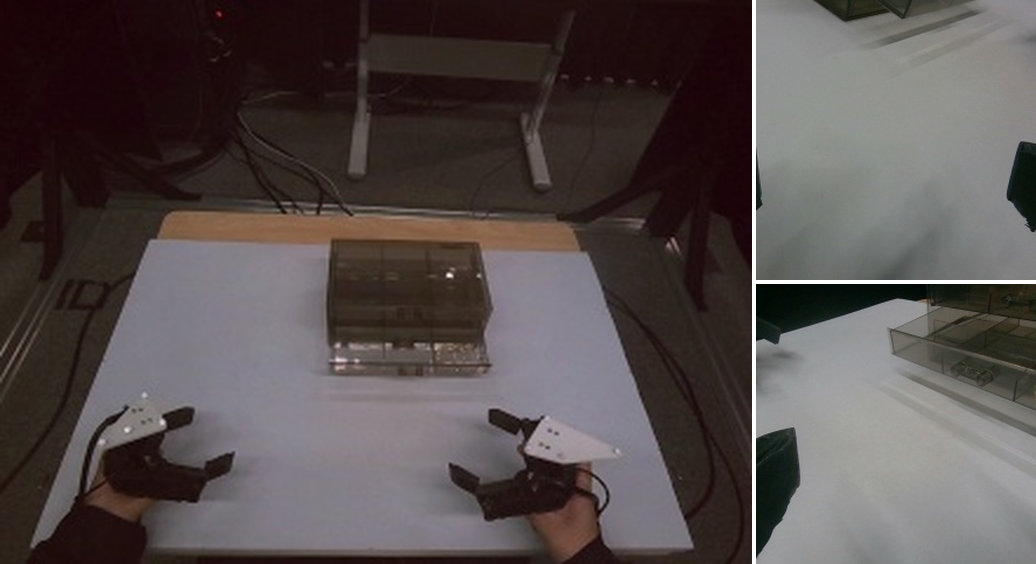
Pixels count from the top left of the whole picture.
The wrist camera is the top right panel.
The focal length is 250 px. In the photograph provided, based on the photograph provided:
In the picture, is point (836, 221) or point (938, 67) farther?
point (938, 67)

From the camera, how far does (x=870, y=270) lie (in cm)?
11.8

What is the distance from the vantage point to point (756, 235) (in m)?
0.109

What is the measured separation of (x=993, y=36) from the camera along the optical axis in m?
0.347

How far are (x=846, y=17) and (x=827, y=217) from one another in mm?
215

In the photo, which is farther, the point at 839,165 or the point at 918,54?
the point at 918,54

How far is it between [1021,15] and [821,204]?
452 millimetres

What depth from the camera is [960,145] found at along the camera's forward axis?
0.192 metres

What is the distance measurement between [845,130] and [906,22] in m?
0.196

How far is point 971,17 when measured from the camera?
1.236 feet

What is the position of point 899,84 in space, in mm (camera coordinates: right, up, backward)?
(3, 47, -219)

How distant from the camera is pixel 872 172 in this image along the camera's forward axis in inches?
6.02

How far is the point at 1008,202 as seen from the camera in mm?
173

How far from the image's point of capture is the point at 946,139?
0.191m

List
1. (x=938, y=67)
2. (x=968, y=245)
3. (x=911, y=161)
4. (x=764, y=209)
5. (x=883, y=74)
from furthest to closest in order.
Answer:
(x=938, y=67), (x=883, y=74), (x=911, y=161), (x=968, y=245), (x=764, y=209)

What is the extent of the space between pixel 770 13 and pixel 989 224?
26.2 centimetres

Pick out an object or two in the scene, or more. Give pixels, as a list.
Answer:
- box [869, 8]

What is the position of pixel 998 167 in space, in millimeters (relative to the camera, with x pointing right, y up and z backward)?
(70, -19, -189)
